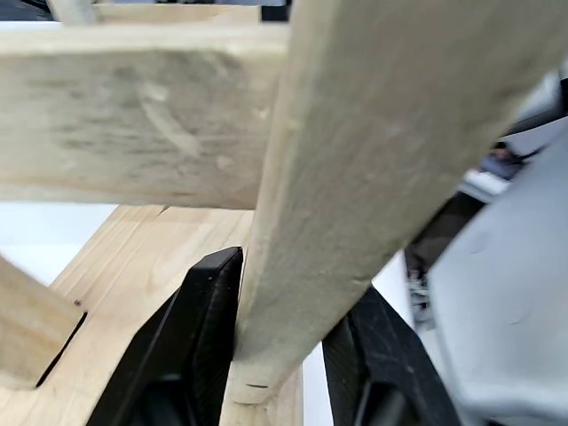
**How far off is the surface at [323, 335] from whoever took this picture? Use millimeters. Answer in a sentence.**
The depth of the surface at [323, 335] is 66 mm.

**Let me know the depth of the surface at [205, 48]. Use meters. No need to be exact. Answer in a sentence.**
The distance between the lens and the surface at [205, 48] is 0.03 m.

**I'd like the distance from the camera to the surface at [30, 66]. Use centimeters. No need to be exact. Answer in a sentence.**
The range from the camera to the surface at [30, 66] is 4 cm.

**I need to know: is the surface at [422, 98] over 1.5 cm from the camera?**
Yes.

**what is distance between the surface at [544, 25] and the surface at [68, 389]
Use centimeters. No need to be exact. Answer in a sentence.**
A string stretched from the surface at [544, 25] to the surface at [68, 389] would measure 18 cm.

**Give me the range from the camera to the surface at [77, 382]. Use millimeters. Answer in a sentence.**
The surface at [77, 382] appears at a camera distance of 127 mm.

